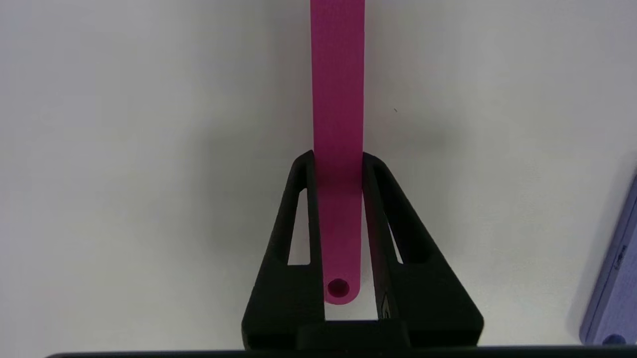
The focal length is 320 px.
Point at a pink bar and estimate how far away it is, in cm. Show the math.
Location: (338, 99)
Endpoints: (313, 152), (363, 152)
Size in the image = 363 − 313 = 50 px
True size ≈ 1.7 cm
Distance from the camera = focal length × true size ÷ size in the image = 320 × 1.7 ÷ 50 = 10.9 cm
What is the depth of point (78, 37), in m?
0.130
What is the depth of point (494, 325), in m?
0.145
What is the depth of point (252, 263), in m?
0.143
